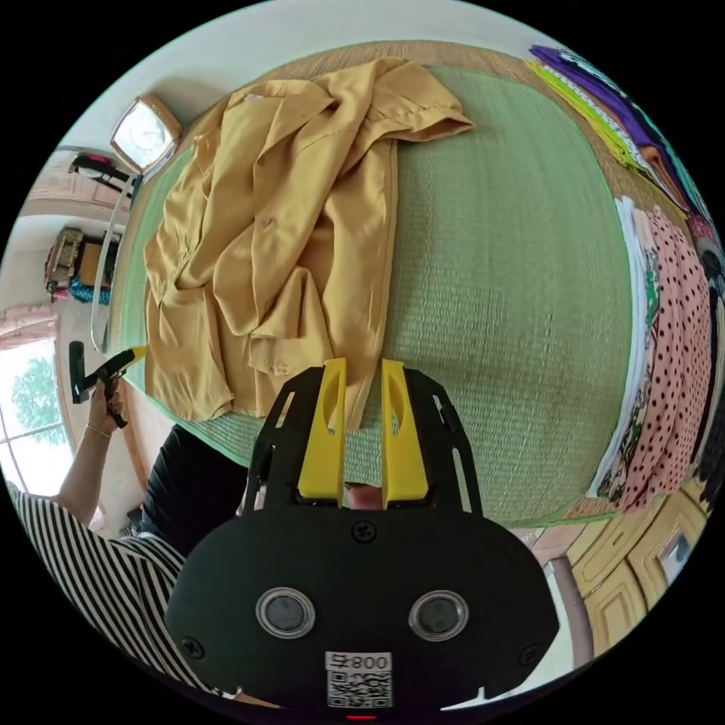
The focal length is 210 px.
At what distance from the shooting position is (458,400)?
0.163 metres

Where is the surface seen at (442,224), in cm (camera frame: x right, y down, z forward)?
(6.9, -12.8, 15.7)

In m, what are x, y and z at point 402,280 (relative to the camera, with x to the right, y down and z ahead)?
(0.031, -0.075, 0.169)

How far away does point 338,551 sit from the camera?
0.040 m

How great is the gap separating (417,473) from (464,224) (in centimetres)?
19.8

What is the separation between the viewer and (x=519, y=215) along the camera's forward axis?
139mm

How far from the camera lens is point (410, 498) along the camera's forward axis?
59 mm

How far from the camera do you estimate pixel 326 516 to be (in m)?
0.047

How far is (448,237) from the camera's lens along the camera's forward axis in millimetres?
156

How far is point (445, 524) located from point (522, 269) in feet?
0.657

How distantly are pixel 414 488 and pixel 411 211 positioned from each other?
0.211m

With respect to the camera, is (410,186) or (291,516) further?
(410,186)

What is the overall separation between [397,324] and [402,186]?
0.463ft

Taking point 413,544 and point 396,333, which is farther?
point 396,333

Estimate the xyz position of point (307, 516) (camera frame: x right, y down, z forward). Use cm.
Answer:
(-1.5, 3.9, 4.7)

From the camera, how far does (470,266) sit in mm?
152

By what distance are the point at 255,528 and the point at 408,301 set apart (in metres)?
0.173

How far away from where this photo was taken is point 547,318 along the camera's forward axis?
0.467 ft

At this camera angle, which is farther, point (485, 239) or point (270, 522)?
point (485, 239)

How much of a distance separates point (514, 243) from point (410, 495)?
212 mm

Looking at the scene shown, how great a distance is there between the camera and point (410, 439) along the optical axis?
76 millimetres
